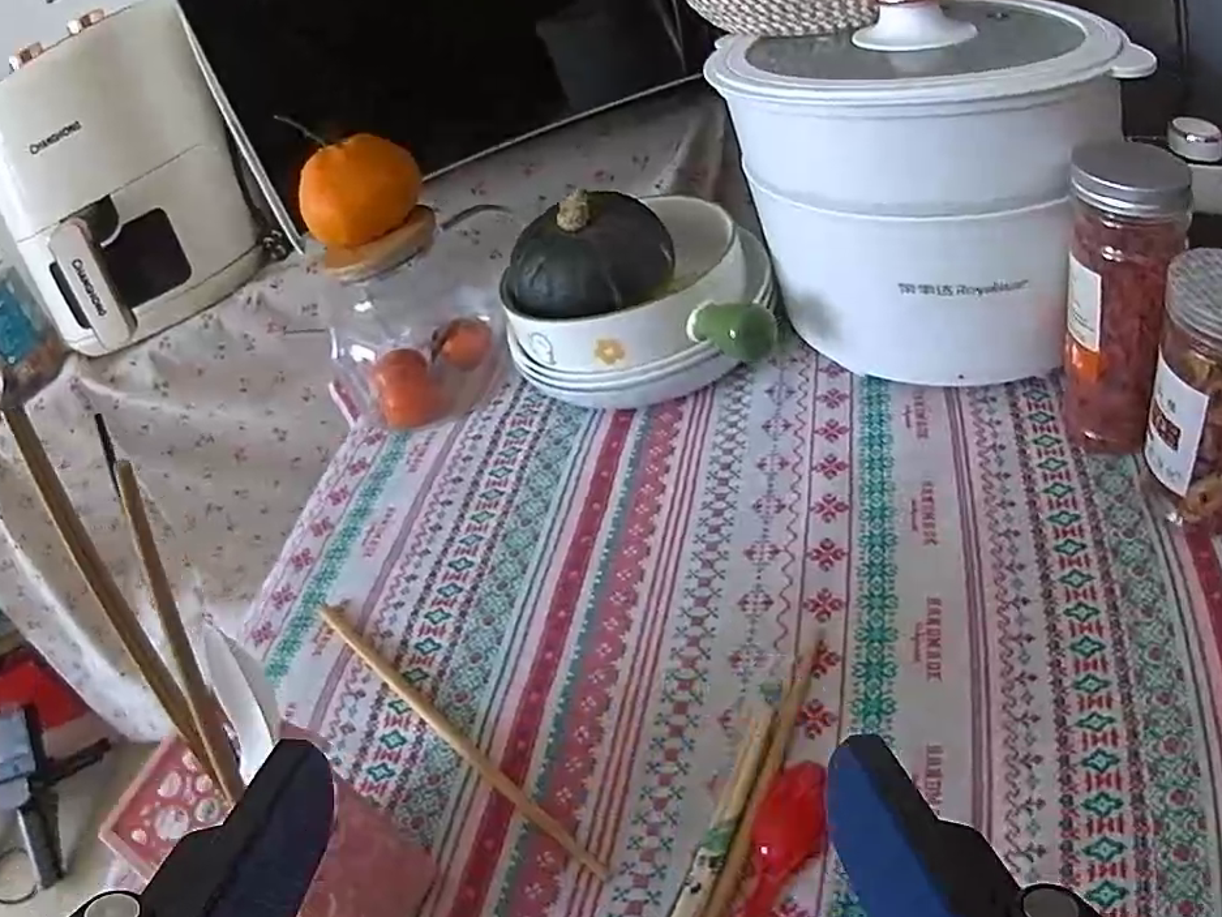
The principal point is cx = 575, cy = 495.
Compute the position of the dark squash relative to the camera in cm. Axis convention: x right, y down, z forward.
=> (0.5, -15.7, 43.6)
